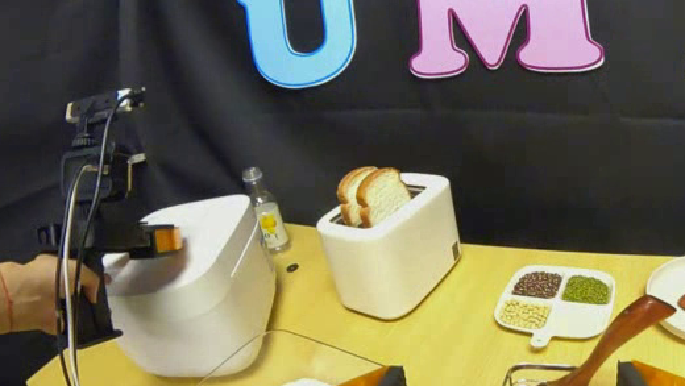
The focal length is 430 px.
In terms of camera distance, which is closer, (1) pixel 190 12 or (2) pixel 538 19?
(2) pixel 538 19

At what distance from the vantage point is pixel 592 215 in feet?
2.187

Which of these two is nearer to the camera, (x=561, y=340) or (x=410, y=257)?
(x=561, y=340)

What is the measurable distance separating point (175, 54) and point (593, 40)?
3.297 ft

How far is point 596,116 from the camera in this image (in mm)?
593

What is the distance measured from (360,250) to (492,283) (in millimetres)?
216

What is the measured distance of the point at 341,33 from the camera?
800mm

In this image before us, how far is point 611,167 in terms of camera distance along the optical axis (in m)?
0.611

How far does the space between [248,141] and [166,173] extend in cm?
32.8

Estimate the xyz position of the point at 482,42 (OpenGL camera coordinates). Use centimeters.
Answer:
(22.4, 29.6, -65.6)

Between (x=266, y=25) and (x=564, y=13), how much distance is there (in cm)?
63.3

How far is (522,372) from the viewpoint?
0.346 metres

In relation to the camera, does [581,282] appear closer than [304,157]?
Yes

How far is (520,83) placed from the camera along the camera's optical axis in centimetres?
64.7

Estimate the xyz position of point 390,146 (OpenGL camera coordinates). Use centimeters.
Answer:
(9.5, 10.5, -84.7)

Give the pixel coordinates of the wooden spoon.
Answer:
(590,368)

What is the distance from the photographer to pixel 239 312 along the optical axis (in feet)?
1.743

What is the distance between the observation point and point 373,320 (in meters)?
0.600
